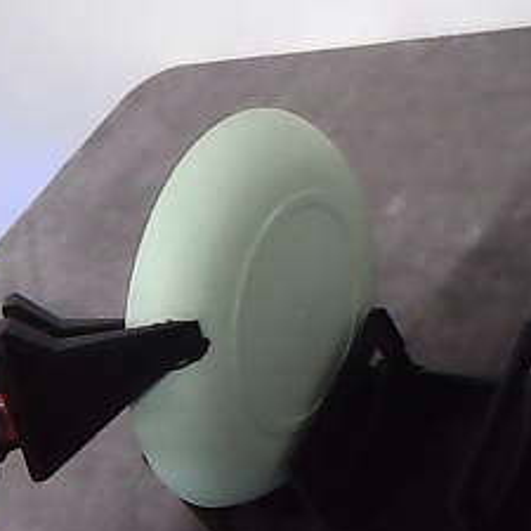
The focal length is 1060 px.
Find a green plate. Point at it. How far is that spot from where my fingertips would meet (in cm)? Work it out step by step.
Where the fingertips would meet: at (329, 388), depth ~ 13.4 cm
Green plate: at (251, 303), depth ~ 47.0 cm
Forward = object depth - fingertip depth = 47.0 - 13.4 = 33.6 cm
Right of the fingertips ~ -3.5 cm
Down from the fingertips ~ 2.7 cm
Distance = sqrt(forward**2 + right**2 + down**2) = sqrt(33.6**2 + (-3.5)**2 + 2.7**2) = 33.9 cm
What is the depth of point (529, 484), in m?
0.513
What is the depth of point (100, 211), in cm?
95.3
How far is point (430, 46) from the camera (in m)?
0.910
